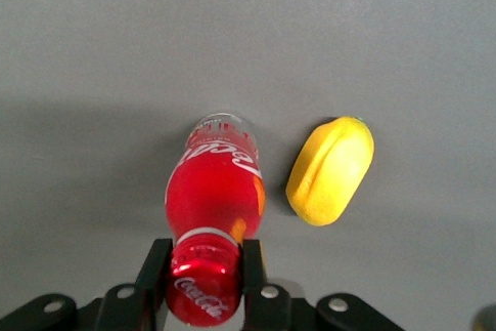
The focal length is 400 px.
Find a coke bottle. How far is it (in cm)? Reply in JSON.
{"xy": [213, 206], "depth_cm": 16.5}
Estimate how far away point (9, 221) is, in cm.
31.9
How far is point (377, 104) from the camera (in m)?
0.296
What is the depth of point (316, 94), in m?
0.295
